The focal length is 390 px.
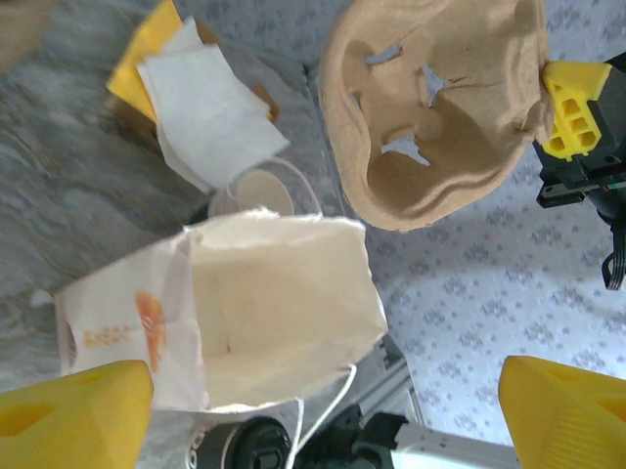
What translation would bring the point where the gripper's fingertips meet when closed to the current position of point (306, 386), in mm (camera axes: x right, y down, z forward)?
(-10, 78, 194)

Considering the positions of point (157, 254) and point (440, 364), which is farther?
point (440, 364)

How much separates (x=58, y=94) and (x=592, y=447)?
0.58 metres

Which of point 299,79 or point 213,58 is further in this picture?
point 299,79

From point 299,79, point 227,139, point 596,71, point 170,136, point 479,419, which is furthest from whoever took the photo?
point 299,79

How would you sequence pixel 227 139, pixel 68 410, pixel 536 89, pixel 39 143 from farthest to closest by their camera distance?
1. pixel 227 139
2. pixel 39 143
3. pixel 536 89
4. pixel 68 410

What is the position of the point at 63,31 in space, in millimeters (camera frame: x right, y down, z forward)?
(-331, -265, 493)

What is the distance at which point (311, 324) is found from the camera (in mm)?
408

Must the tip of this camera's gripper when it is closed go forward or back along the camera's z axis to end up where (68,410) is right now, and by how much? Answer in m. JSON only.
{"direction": "back", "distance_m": 0.027}

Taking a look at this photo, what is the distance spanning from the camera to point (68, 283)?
0.42 metres

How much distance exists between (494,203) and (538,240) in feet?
0.34

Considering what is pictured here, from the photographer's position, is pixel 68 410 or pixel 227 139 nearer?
pixel 68 410

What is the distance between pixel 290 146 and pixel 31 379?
571mm

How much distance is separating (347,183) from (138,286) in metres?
0.18

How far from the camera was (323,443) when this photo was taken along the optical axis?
1.988 feet

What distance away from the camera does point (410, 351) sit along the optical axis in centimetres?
88.6

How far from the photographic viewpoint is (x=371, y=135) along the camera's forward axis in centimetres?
20.9

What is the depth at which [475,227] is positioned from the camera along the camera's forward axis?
2.517 ft

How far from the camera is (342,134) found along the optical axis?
168 mm

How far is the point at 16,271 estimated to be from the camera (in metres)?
0.39

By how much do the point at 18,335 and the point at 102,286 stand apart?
0.14 meters

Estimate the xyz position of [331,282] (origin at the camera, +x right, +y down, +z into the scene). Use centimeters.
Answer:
(1.4, 4.9, 39.6)

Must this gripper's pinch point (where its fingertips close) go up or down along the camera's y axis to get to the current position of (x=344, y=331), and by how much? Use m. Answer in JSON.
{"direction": "down", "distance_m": 0.059}

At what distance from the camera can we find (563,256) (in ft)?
2.23

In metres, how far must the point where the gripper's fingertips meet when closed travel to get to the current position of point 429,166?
0.14

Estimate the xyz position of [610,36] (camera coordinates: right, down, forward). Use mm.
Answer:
(469, -318, 609)

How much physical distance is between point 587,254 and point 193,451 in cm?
68.3
